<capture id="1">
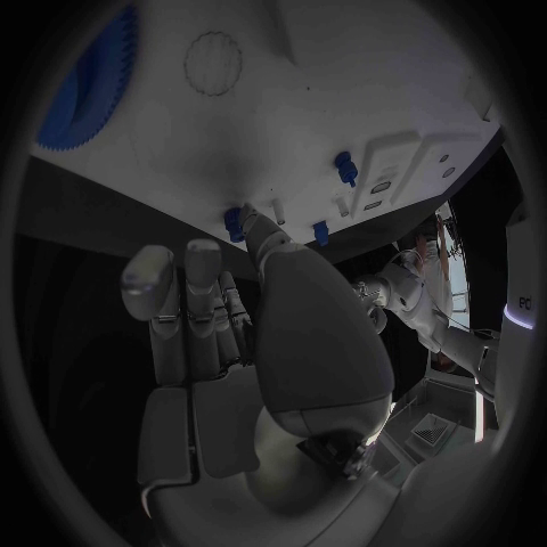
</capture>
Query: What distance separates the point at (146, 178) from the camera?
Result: 7.0 cm
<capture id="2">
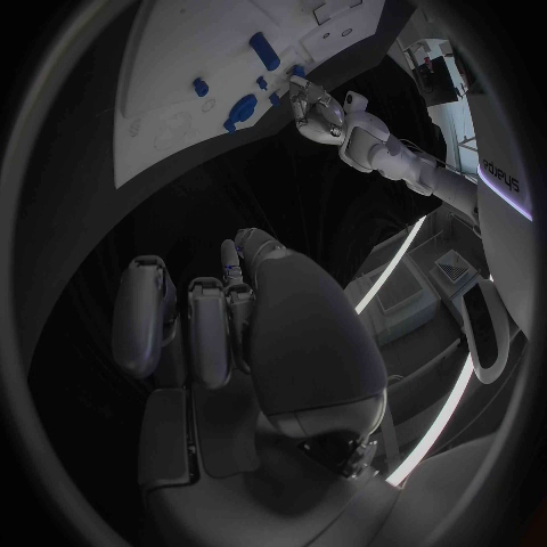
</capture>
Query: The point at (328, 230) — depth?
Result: 106.5 cm
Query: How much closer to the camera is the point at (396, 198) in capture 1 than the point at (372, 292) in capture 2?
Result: 134.8 cm
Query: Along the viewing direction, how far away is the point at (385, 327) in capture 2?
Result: 184.1 cm
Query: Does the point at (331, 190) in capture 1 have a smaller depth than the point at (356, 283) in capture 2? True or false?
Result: true
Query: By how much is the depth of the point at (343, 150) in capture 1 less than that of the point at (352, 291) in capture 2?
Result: 215.0 cm
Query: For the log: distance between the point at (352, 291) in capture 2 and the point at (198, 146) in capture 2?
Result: 251.1 cm
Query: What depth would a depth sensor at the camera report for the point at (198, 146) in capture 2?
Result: 26.2 cm
